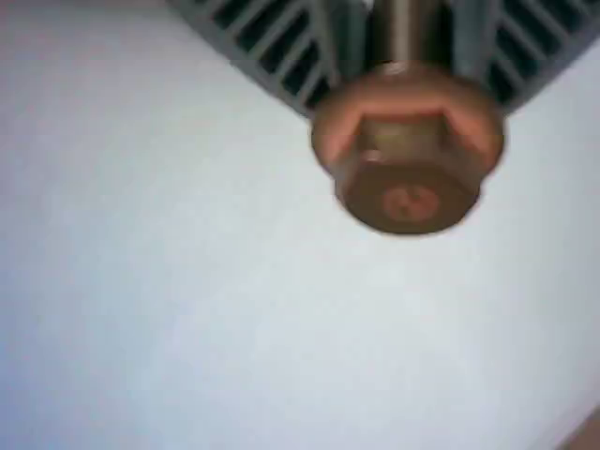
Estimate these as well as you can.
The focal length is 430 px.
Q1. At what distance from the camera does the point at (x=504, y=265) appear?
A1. 191 mm

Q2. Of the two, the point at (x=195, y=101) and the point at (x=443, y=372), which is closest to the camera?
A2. the point at (x=195, y=101)

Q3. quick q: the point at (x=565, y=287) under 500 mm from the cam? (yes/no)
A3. yes

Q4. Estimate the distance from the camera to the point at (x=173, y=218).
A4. 191 mm

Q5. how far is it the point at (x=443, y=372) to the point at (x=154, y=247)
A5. 155 mm

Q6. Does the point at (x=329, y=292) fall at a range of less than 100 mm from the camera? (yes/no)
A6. no

